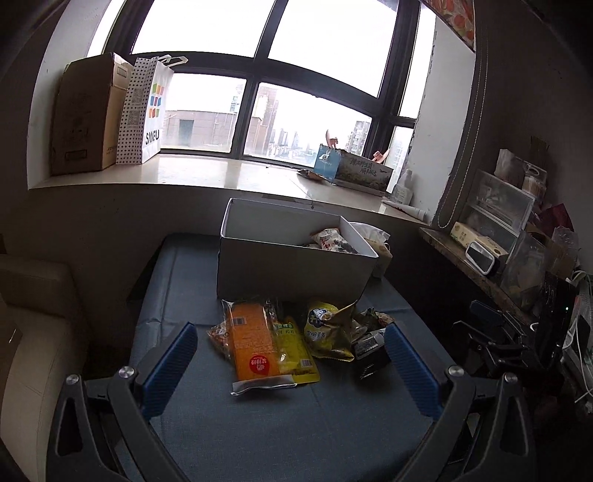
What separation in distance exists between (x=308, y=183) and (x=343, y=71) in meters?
0.718

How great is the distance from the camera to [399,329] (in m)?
0.100

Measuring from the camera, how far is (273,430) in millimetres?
215

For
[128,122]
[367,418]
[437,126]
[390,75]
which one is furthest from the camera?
[390,75]

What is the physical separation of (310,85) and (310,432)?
48.93 inches

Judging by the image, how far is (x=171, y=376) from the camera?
78 millimetres

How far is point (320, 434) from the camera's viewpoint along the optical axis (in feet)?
0.721

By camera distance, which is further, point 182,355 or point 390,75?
point 390,75

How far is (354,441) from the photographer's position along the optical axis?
0.215 metres

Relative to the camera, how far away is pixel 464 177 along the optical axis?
27.40 inches

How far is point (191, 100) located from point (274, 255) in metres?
0.951

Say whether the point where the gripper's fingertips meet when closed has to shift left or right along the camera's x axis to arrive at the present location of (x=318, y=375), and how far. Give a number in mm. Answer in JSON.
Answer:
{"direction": "right", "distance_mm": 38}

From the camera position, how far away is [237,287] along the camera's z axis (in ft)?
1.282

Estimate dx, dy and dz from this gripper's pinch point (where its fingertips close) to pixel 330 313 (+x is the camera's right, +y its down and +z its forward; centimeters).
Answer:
(5.6, 4.9, 19.9)

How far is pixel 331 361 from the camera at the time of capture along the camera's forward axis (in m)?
0.330

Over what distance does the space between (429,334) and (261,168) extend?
32.82 inches

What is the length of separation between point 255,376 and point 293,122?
111.5 centimetres

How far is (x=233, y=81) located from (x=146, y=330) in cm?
106.6

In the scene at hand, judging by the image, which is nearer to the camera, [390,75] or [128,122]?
[128,122]

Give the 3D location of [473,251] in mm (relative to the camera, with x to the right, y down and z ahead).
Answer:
(626, -20, 605)

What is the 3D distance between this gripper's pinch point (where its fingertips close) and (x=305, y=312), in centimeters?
28.4

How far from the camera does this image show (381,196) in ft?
3.443

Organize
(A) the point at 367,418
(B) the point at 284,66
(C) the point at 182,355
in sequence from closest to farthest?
(C) the point at 182,355 → (A) the point at 367,418 → (B) the point at 284,66

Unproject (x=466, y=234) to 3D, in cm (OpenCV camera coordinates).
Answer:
(69.1, -8.8, 71.4)

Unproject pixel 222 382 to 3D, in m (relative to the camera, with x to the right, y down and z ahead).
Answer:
(-0.091, 0.164, 0.256)

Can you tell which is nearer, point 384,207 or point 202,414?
point 202,414

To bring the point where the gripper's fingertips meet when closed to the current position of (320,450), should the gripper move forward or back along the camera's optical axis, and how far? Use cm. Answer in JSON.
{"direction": "forward", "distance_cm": 6.9}
